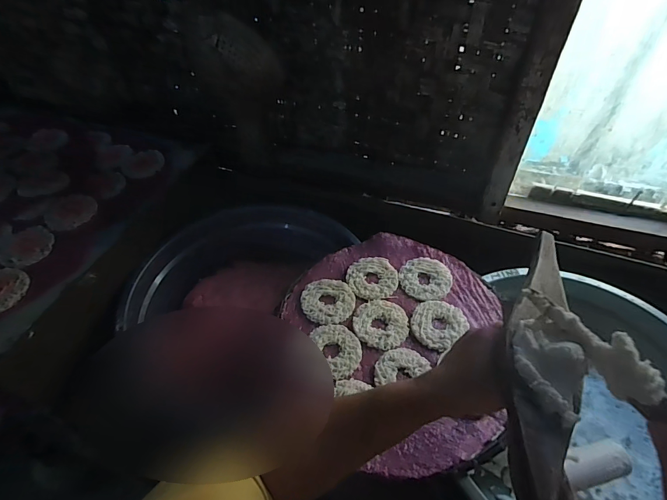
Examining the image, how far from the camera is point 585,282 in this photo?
64.1cm

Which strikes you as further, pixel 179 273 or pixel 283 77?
pixel 283 77

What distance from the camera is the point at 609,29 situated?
1.74 meters

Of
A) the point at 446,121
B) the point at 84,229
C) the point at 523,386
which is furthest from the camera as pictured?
the point at 446,121

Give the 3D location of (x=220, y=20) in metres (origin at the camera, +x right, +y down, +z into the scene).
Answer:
(-0.170, -0.344, 0.566)

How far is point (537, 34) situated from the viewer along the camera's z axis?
55.6 cm

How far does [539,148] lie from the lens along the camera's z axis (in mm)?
2126

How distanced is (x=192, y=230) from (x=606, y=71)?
2113mm

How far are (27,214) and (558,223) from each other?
1.06 metres

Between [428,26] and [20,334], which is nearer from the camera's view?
[20,334]

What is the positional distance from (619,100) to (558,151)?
0.34 m

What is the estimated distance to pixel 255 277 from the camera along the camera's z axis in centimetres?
78.8

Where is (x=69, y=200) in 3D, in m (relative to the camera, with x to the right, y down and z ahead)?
(-0.453, -0.085, 0.640)

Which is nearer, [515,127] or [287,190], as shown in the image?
[515,127]

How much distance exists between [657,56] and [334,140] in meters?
1.74

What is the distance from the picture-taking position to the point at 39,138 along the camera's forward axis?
29.05 inches

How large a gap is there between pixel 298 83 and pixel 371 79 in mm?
170

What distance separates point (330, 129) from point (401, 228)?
316 millimetres

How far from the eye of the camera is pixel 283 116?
0.90 meters

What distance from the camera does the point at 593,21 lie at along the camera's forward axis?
1.75 m

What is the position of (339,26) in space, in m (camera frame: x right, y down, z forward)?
(0.011, -0.430, 0.731)

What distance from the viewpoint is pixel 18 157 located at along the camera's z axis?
29.67 inches

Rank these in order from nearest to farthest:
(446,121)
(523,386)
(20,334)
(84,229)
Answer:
(523,386)
(20,334)
(84,229)
(446,121)
